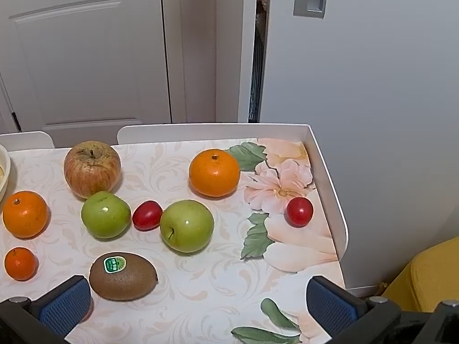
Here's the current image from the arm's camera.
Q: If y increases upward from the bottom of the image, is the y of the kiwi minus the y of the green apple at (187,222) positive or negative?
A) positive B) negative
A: B
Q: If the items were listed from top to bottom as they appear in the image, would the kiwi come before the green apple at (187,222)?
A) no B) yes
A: A
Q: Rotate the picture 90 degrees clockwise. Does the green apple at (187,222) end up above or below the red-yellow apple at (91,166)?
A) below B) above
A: A
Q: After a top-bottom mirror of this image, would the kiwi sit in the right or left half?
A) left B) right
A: A
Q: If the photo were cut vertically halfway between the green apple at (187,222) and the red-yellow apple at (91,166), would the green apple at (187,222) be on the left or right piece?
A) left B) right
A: B
